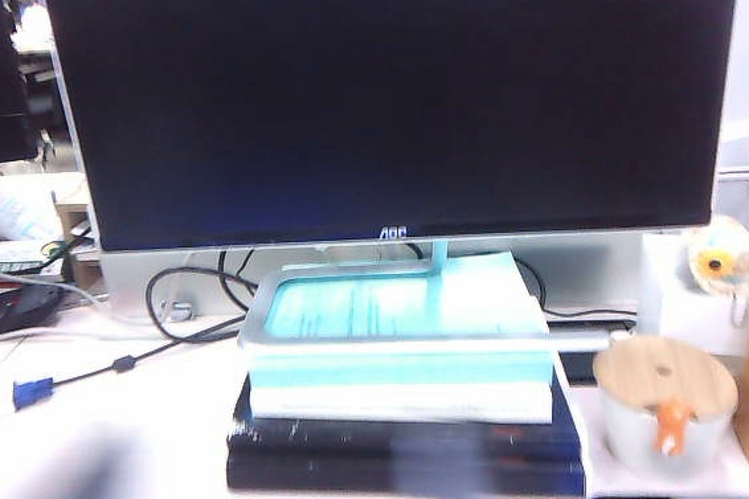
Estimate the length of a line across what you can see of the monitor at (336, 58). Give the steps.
Physical size: about 52.0 cm
Endpoints: (60, 58), (727, 58)
Apparent size = 727 - 60 = 667 px
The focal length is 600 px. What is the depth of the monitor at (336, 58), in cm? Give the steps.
Depth = focal length * physical size / apparent size = 600 * 52.0 / 667 = 46.8 cm
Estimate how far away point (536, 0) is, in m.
0.450
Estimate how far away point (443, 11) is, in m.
0.457
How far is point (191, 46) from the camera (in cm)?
47.8
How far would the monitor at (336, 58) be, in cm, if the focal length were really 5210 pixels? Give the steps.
Depth = focal length * physical size / apparent size = 5210 * 52.0 / 667 = 406.2 cm
